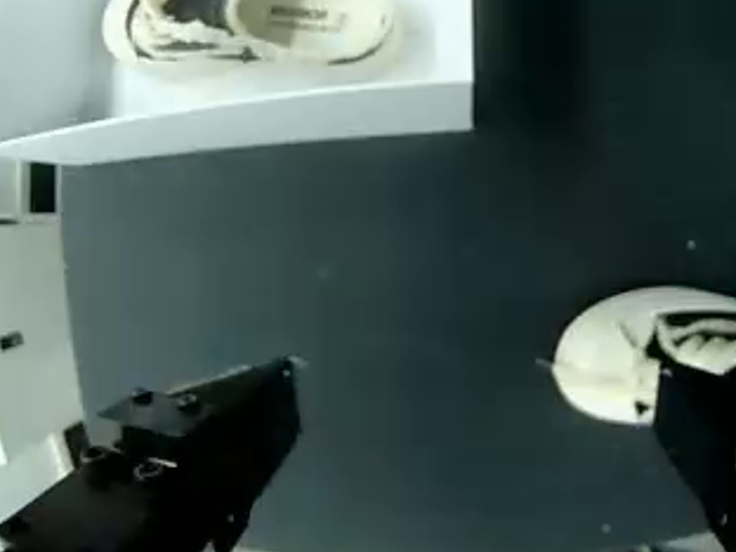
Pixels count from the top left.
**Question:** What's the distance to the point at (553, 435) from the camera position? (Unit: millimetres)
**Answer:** 364

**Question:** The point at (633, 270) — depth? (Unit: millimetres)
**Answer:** 335

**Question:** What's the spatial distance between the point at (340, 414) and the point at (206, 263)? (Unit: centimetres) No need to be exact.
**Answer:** 16

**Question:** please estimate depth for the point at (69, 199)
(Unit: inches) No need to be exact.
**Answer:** 17

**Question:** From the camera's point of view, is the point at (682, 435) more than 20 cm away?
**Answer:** No

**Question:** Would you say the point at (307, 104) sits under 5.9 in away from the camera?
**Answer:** No

